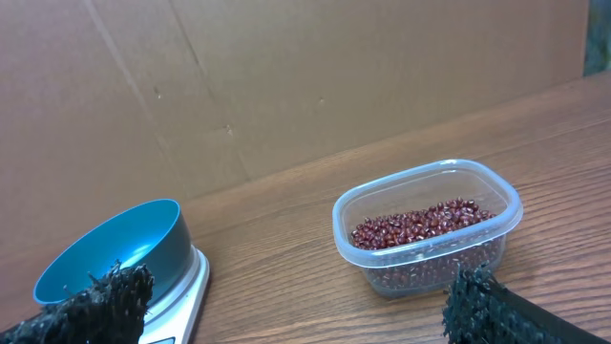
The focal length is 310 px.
Query: If a printed copy of the photo were rotated by 180 degrees once, where would the scale at pixel (170, 318) be, left or right?
Result: right
Query: Which half of the photo would a careless crop have to discard to lose the bowl at pixel (408, 268), left or right?
Result: right
Query: To reach the scale at pixel (170, 318) from the image centre, should the gripper move towards or away from the image's right edge?
Result: away from
